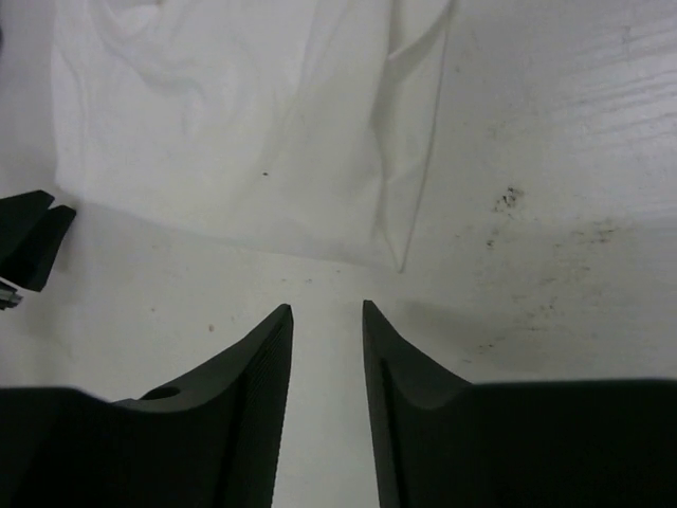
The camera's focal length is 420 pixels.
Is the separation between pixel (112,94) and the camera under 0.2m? no
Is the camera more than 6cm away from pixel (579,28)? yes
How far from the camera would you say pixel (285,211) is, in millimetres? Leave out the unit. 216
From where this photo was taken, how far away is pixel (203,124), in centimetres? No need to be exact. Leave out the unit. 25
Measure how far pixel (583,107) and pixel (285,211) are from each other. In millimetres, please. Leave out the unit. 138
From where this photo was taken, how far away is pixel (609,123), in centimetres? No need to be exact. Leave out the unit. 13
